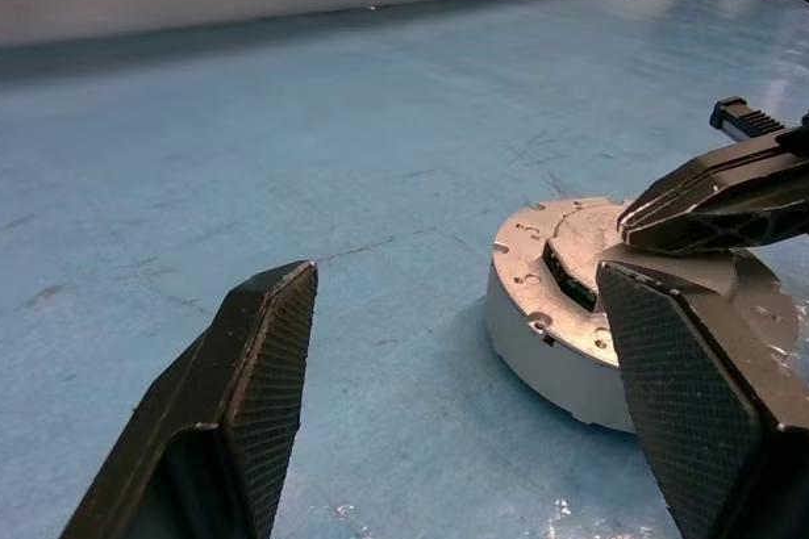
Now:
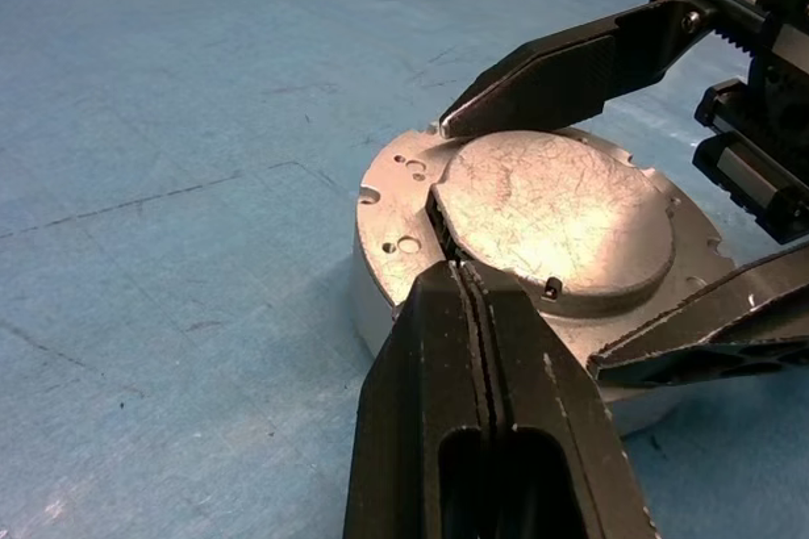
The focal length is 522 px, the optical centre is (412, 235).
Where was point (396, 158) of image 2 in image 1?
[517, 225]
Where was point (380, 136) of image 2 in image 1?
[496, 207]
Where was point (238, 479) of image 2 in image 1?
[426, 439]
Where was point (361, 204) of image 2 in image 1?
[495, 253]
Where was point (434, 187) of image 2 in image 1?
[549, 240]
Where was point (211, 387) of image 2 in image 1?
[399, 382]
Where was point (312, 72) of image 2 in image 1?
[435, 158]
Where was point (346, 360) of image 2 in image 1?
[490, 369]
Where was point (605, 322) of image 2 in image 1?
hidden
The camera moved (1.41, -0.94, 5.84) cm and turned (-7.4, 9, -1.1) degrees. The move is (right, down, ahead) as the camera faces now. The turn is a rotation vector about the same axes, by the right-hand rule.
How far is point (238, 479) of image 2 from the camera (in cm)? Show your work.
Same point in image 1: (426, 439)
Lens distortion: small
Without the rotation = (426, 439) rotated by (7.4, -9, 1.1) degrees = (341, 365)
Parallax in y = 365 - 479 = -114 px
Pixels from centre = 365 - 235 = 130 px
Depth = (focal length * move down - pixels from centre * move ahead) / parallax = (522 * (-0.94) - 130 * 5.84) / (-114) = (-490.68 - 759.2) / (-114) = -1249.88 / (-114) = 11.0 cm
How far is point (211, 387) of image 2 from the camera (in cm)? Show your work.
Same point in image 1: (399, 382)
Lens distortion: small
Without the rotation = (399, 382) rotated by (7.4, -9, 1.1) degrees = (315, 312)
Parallax in x = 315 - 211 = 104 px
Pixels from centre = 315 - 412 = -97 px
Depth = (focal length * move right - pixels from centre * move ahead) / parallax = (522 * 1.41 - (-97) * 5.84) / 104 = (736.02 - (-566.48)) / 104 = 1302.5 / 104 = 12.5 cm
